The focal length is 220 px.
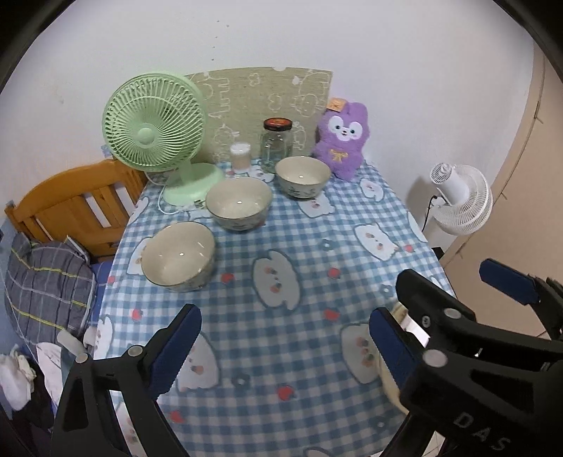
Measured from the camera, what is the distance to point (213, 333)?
295 millimetres

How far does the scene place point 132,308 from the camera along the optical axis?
0.304 m

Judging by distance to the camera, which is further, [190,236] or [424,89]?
[424,89]

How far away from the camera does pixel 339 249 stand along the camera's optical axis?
0.405m

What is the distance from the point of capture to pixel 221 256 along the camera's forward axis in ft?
1.262

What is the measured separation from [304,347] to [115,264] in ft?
1.336

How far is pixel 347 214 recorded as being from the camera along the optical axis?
0.465 metres

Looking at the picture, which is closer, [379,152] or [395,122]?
[395,122]

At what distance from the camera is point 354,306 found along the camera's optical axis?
332 mm

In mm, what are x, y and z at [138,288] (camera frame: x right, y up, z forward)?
(-269, -80, 328)

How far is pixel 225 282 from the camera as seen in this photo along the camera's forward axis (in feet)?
1.155

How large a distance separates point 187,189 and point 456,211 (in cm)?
86.1

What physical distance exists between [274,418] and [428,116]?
89.7cm

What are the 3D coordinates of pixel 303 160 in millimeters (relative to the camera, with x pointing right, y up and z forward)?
(47, 205, 492)

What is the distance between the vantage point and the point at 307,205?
48.1cm

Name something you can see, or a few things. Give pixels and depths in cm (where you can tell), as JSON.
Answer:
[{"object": "glass jar", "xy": [276, 144]}, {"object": "white floor fan", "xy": [460, 200], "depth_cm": 56.9}, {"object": "green desk fan", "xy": [154, 134], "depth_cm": 28.4}, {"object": "checked tablecloth", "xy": [299, 351], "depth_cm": 28.6}, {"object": "small white tub", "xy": [240, 156], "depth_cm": 51.2}, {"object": "purple plush toy", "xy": [341, 140], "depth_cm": 48.9}]

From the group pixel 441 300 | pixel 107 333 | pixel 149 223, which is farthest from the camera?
pixel 149 223

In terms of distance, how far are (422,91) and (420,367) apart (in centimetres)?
77.5
